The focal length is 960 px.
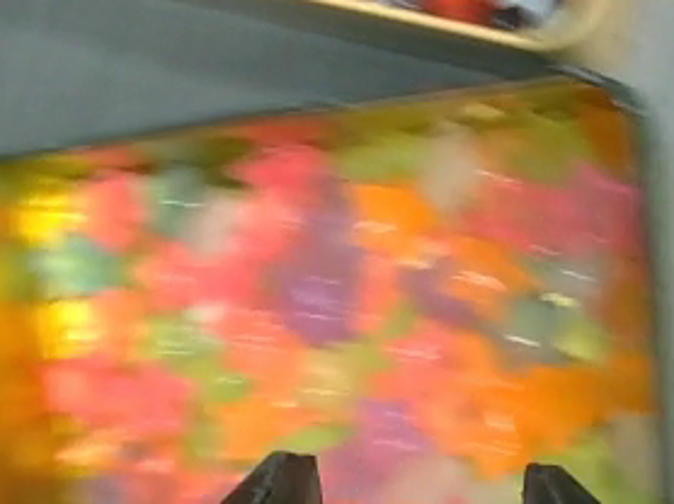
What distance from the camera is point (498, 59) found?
20.8cm

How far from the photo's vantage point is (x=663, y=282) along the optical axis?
0.693 ft

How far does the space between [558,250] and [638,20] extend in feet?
0.189

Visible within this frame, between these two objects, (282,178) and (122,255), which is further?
(122,255)

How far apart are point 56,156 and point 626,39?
0.133 meters

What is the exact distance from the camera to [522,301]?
0.715 feet

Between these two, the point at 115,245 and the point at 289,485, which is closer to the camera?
the point at 289,485

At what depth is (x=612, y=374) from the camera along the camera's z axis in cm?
21.0

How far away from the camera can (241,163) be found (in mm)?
249

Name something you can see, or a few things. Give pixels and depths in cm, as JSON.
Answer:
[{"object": "gummy candies", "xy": [367, 313], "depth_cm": 23.5}]

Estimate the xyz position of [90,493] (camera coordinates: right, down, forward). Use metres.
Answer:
(-0.068, 0.067, 0.267)

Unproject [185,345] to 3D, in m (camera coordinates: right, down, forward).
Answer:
(-0.040, 0.025, 0.256)

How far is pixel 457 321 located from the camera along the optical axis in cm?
22.4

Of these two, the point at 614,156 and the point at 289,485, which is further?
the point at 614,156

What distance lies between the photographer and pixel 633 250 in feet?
0.672

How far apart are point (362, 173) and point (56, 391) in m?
0.108

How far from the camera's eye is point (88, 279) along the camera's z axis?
0.880 feet

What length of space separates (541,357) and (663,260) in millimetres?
36
